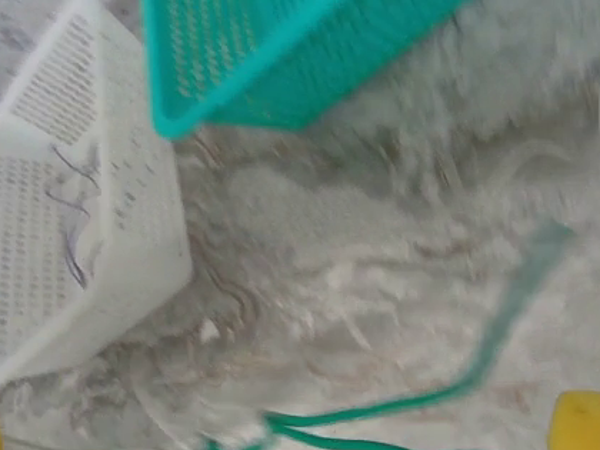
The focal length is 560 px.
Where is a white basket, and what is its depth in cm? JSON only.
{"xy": [77, 197], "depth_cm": 65.6}
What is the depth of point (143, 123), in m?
0.494
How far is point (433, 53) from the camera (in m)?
0.350
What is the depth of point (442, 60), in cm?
34.3
